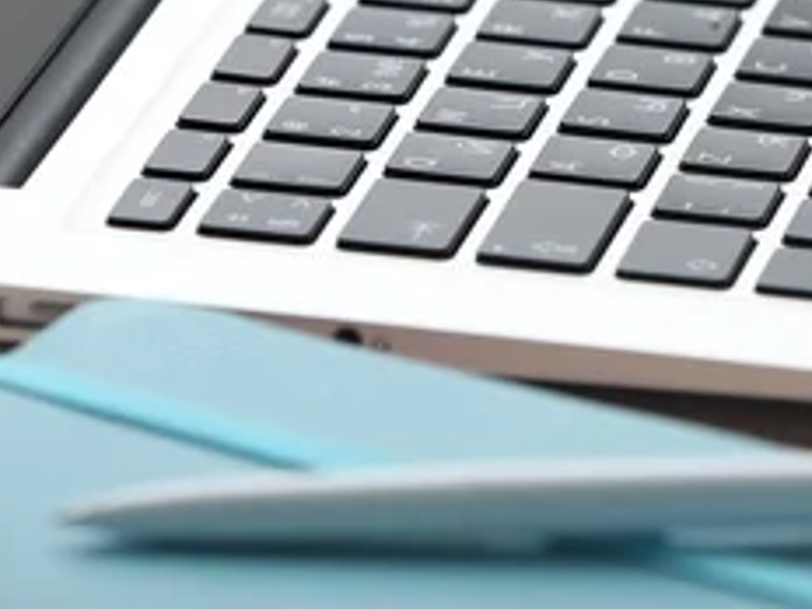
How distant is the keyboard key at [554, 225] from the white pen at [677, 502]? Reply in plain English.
Best guess: 3.5in.
